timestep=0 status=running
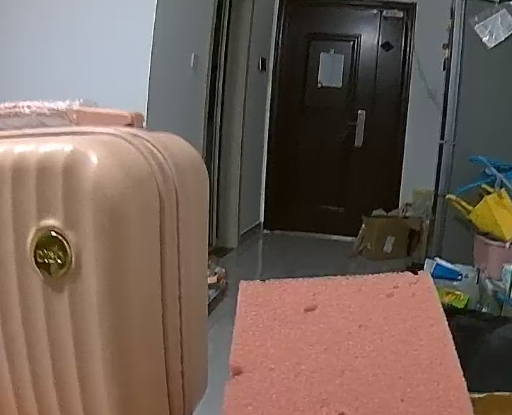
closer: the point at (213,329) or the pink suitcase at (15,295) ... The pink suitcase at (15,295).
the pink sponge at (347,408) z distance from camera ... 13 cm.
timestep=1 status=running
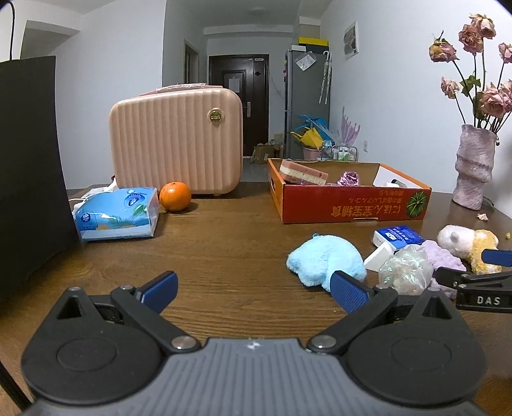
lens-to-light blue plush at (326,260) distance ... 26 cm.
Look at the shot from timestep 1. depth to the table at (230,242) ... 35 cm.
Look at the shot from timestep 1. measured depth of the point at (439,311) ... 7 cm.
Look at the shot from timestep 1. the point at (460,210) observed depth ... 49 cm.
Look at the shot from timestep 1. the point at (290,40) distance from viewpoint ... 373 cm.
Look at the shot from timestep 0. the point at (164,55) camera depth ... 267 cm.
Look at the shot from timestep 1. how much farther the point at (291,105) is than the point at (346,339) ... 270 cm.
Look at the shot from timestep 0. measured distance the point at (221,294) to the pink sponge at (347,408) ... 287 cm.
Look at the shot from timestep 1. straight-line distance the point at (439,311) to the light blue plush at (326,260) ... 19 cm.
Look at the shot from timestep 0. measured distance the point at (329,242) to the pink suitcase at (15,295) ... 426 cm.
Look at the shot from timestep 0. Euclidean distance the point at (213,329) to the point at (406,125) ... 271 cm.
